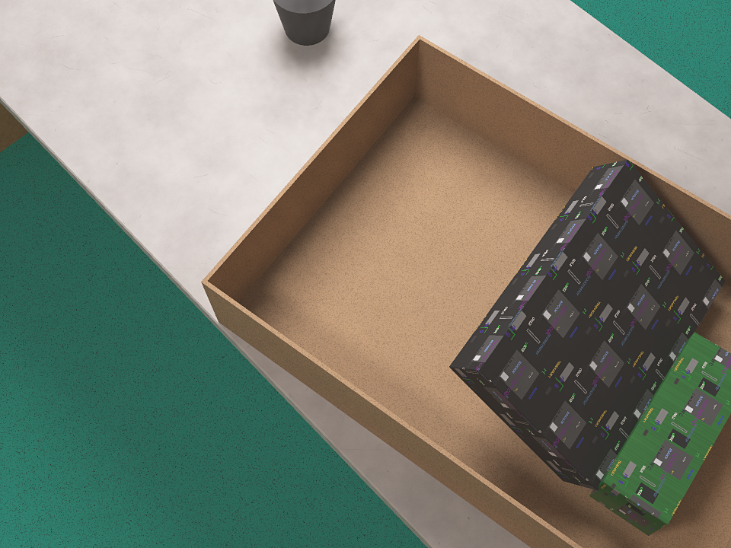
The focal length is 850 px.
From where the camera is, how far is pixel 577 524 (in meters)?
0.909

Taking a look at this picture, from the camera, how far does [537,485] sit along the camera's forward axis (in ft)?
3.034

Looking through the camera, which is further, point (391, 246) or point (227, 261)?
point (391, 246)

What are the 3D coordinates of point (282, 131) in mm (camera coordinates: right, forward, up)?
(-108, 1108, 185)

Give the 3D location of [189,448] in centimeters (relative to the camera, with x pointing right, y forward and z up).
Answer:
(-33.3, 161.1, -33.0)

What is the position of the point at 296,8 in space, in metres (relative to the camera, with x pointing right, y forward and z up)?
(-0.088, 1.088, 0.338)

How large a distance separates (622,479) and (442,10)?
681mm

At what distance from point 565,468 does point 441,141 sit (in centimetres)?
44.4

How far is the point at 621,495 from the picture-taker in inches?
33.58

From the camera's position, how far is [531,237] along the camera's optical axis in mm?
1045

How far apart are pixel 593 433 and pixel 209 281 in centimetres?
42.9

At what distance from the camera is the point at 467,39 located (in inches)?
46.07

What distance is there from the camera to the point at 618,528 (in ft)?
2.977

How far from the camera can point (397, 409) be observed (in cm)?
95.8

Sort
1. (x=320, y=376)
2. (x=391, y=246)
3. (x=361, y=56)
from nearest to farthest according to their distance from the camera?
(x=320, y=376)
(x=391, y=246)
(x=361, y=56)

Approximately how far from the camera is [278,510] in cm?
156.6

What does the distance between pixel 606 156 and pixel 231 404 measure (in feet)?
3.086

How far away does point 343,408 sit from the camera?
0.944 meters

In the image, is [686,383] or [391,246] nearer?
[686,383]

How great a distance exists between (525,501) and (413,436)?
170 mm

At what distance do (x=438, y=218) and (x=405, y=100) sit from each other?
0.168 metres

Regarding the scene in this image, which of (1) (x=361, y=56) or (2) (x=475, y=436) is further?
(1) (x=361, y=56)

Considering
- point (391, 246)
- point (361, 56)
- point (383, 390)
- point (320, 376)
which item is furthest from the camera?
point (361, 56)
